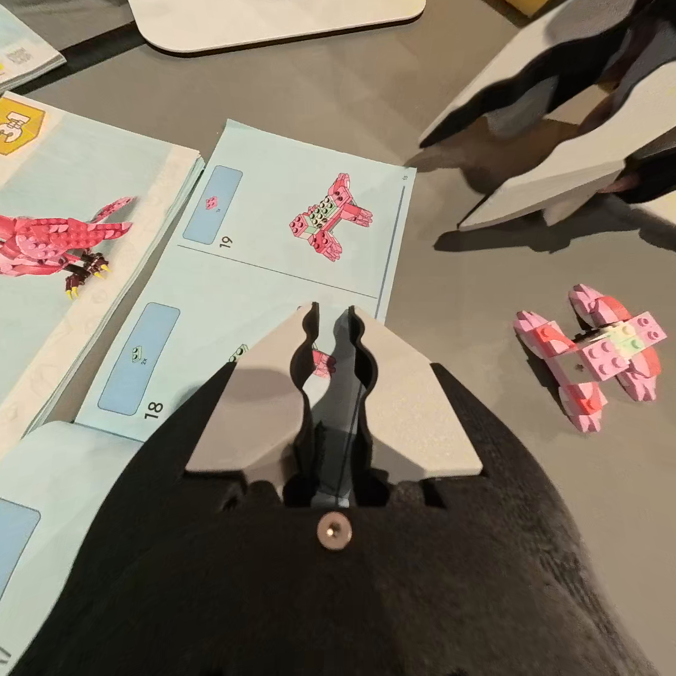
Operator: What's the distance to the open instruction booklet at (278, 278) from the camera position? Round it.
Robot: 0.16 metres
Operator: Find the distance between pixel (359, 79) and the camera. Round it.
Robot: 0.21 metres
Operator: The open instruction booklet at (278, 278) and pixel (651, 287): distance? Round it.
Robot: 0.23 metres
Operator: Work out how far pixel (30, 240) is from the camera's viewpoint. Round it.
Robot: 0.15 metres
Operator: Quick one: pixel (651, 287) or pixel (65, 509), which is farther out from the camera?
Robot: pixel (651, 287)
Operator: What distance separates pixel (207, 144) from the camera? Round it.
Robot: 0.18 metres
